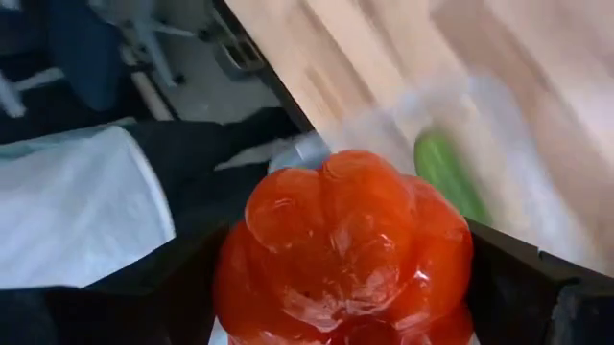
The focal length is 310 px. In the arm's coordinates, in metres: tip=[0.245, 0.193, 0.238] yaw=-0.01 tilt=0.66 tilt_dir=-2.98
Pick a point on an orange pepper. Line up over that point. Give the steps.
Orange pepper: pixel (343, 266)
Spot straight below the gripper: (343, 225)
Offset right in the image ≈ 0.018 m
Offset up in the image ≈ 0.013 m, after correcting for the viewing angle (in raw pixels, the point is below the landing spot)
Image right, in the arm's axes = (cos(yaw), sin(yaw)) = (cos(-0.01), sin(-0.01)) = (1.000, -0.010)
Image up, in the arm's axes = (-sin(yaw), cos(yaw)) = (0.010, 1.000)
Move = offset right × image right + offset up × image up = 0.018 × (1.000, -0.010) + 0.013 × (0.010, 1.000) = (0.018, 0.013) m
Goal = tip + move = (0.245, 0.193) + (0.018, 0.013) = (0.263, 0.206) m
Distance to move = √(0.018² + 0.013²) = 0.022 m
Already lined up (within 0.02 m)? 0.022 ≥ 0.02, so no
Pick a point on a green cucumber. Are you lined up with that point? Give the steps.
Green cucumber: pixel (439, 169)
Spot straight below the gripper: (343, 225)
Offset right in the image ≈ -0.024 m, after correcting for the viewing angle (in raw pixels, the point is right of the landing spot)
Offset up in the image ≈ -0.072 m, after correcting for the viewing angle (in raw pixels, the point is above the landing spot)
Image right, in the arm's axes = (cos(yaw), sin(yaw)) = (cos(-0.01), sin(-0.01)) = (1.000, -0.010)
Image up, in the arm's axes = (-sin(yaw), cos(yaw)) = (0.010, 1.000)
Move = offset right × image right + offset up × image up = -0.024 × (1.000, -0.010) + (-0.072) × (0.010, 1.000) = (-0.025, -0.072) m
Goal = tip + move = (0.245, 0.193) + (-0.025, -0.072) = (0.220, 0.121) m
Distance to move = √((-0.025)² + (-0.072)²) = 0.076 m
Lined up (within 0.02 m)? 0.076 ≥ 0.02, so no
